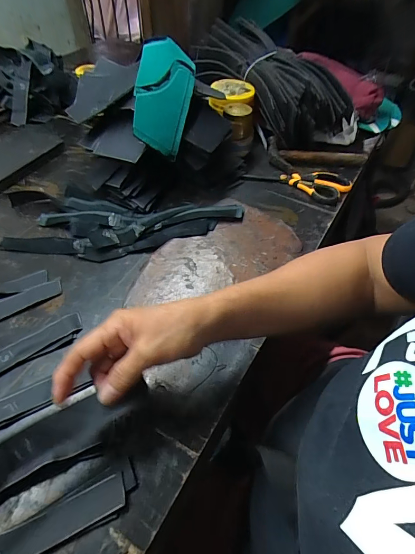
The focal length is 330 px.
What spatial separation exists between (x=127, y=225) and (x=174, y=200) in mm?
97

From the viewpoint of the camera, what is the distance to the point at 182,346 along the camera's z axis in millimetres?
279

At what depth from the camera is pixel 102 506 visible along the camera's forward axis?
285mm

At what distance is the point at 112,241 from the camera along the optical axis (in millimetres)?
493

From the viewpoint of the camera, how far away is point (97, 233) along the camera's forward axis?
19.39 inches

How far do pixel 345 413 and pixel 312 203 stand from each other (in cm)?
40.4

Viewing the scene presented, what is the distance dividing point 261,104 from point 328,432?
2.042 feet

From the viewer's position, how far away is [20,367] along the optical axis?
37.1 cm

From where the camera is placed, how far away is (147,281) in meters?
0.43

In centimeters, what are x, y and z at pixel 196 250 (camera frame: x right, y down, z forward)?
(-1.6, -3.7, 47.5)

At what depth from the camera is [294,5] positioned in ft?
4.98

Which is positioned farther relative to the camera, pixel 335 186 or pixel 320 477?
pixel 335 186

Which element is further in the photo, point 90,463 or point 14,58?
point 14,58

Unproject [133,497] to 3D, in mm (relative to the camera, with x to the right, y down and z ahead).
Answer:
(-65, 194, 293)

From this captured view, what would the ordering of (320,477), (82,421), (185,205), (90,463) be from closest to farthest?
(320,477) → (82,421) → (90,463) → (185,205)

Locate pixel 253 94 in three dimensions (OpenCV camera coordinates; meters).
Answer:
(0.090, -0.359, 0.658)

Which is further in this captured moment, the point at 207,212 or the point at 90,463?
the point at 207,212

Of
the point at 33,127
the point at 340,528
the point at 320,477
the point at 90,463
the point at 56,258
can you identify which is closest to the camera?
the point at 340,528

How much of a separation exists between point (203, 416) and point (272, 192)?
0.41 m

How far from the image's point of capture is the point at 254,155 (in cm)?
66.3

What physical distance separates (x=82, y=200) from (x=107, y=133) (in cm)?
12.3

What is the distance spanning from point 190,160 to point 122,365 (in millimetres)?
382

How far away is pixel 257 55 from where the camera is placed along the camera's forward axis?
0.67 metres
